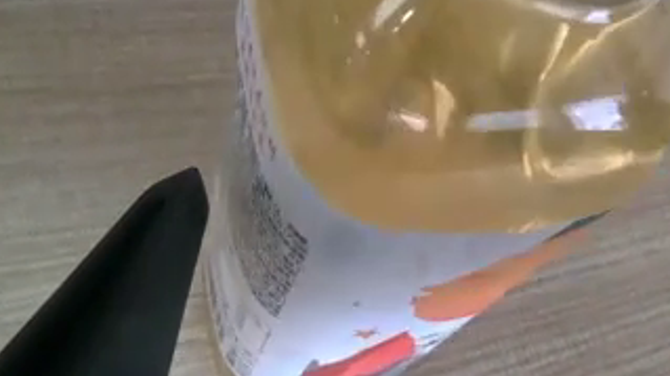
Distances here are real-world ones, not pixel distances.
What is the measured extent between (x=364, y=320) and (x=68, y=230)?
117 millimetres

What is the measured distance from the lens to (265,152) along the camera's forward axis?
0.09m

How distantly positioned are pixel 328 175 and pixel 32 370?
0.04 m

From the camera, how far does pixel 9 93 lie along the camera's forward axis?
0.22m

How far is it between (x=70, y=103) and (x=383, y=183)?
0.17 meters

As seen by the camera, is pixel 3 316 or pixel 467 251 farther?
pixel 3 316

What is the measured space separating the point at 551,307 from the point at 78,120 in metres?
0.16

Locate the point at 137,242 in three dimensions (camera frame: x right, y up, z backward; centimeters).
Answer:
(-2.7, -0.8, -9.9)

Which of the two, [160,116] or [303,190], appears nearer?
[303,190]

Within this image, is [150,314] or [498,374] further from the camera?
[498,374]

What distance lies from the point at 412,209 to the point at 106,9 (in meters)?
0.19

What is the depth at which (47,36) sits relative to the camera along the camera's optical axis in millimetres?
229

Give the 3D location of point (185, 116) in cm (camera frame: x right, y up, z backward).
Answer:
(-4.6, 2.3, -22.8)

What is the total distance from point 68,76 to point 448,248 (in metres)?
0.17

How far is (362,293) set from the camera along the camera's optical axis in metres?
0.10

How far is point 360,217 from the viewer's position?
0.281 ft

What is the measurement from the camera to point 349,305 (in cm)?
11.1

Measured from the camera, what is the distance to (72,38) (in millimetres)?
231

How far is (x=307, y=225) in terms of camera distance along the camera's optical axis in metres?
0.09

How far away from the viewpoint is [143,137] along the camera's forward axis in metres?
0.22

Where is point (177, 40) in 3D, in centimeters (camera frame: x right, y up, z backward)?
(-5.1, 4.9, -24.0)
